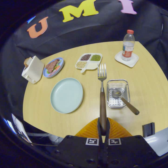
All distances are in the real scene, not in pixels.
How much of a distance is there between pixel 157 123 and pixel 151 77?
0.931 ft

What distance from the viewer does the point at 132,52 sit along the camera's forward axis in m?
0.386

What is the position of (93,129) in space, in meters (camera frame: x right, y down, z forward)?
(0.008, 0.076, 0.091)

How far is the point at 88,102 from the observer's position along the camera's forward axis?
0.335 m

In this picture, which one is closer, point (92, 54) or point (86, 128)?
point (86, 128)

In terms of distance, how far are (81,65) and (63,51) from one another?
0.420 meters

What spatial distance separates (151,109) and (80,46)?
0.798m

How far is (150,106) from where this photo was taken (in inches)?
8.44

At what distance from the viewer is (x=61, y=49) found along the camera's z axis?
29.72 inches

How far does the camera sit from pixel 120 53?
42.0 centimetres

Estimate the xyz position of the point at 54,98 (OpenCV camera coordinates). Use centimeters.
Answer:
(-17.5, 9.3, 40.5)

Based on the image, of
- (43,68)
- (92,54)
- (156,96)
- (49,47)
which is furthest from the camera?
(49,47)

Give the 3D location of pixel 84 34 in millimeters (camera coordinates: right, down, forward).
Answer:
(-49, -551, 588)

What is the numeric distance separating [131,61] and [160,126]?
452 mm

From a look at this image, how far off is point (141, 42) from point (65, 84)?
0.886m

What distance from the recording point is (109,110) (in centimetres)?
28.3

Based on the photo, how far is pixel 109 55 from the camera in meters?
0.462

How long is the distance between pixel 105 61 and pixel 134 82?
0.232 metres

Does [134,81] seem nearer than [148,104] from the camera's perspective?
No

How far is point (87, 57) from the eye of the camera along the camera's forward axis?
49.8 cm

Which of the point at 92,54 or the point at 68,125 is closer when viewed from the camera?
the point at 68,125

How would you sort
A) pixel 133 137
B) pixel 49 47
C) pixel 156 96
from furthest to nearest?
1. pixel 49 47
2. pixel 156 96
3. pixel 133 137

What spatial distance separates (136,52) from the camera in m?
0.392
